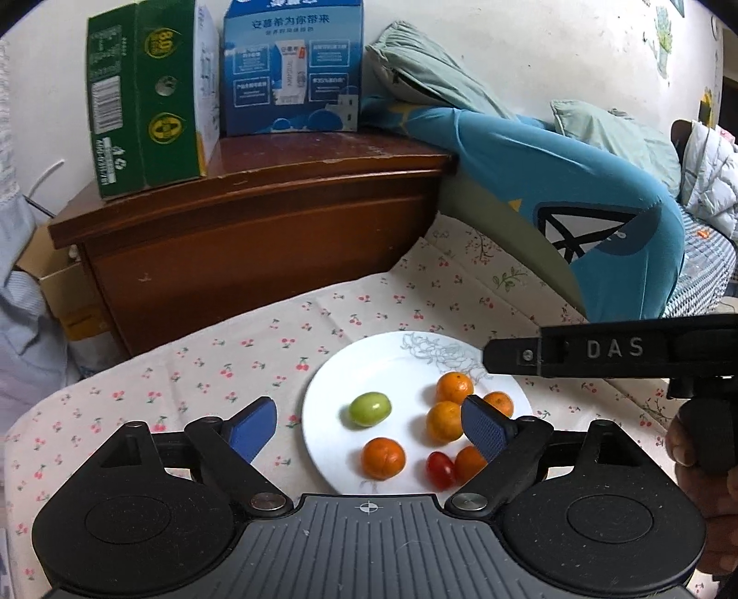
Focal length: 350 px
- the green fruit - width: 3.5 cm
- camera-to-green fruit distance: 27.2 cm
- far object the blue box near column 293, row 55 vs the cherry tomato near column 439, row 466: The blue box
- the cardboard box near column 132, row 79 camera distance: 19.7 cm
